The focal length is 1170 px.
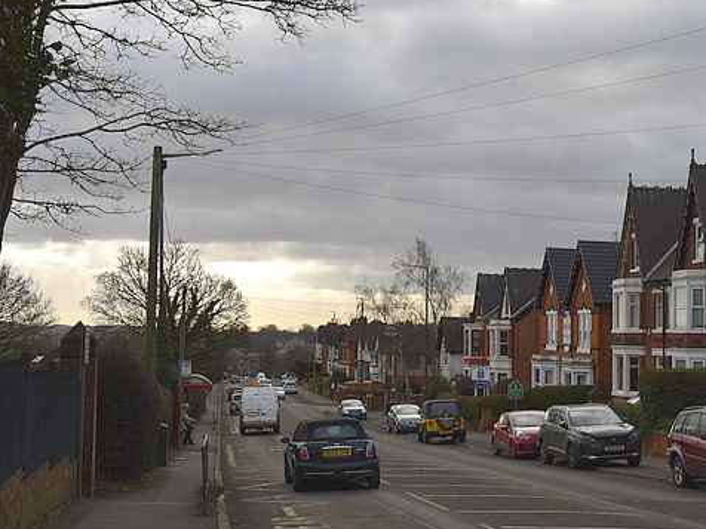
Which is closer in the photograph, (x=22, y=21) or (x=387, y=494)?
(x=22, y=21)

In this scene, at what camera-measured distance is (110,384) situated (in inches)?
912

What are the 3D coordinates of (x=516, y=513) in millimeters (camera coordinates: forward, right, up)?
(18018, 2530, -3846)

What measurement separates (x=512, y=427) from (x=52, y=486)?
21.7 m

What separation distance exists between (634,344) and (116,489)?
33.0 m

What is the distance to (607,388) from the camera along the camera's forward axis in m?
57.0

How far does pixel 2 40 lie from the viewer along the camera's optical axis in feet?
37.8

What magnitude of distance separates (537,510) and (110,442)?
361 inches

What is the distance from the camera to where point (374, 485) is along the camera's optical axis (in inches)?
951

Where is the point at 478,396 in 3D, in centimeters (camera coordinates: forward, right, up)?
(6364, 683, -719)

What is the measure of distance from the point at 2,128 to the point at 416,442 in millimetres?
38803

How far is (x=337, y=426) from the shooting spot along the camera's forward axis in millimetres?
24895

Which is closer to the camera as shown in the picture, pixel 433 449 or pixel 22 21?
pixel 22 21

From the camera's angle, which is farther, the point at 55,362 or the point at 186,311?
the point at 186,311

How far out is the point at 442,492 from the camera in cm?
2252

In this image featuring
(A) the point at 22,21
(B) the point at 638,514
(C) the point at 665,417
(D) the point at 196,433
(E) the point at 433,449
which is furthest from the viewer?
(D) the point at 196,433

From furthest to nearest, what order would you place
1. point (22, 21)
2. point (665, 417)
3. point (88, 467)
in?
point (665, 417) → point (88, 467) → point (22, 21)

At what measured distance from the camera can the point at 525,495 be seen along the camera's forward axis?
21.3m

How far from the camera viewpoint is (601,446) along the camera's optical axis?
28834 millimetres

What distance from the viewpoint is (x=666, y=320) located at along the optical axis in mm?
48040

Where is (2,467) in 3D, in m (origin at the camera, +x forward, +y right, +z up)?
(12.40, -3.70, -2.14)

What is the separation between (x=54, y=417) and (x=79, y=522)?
1.68 meters

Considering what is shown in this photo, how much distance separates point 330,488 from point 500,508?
22.0 ft
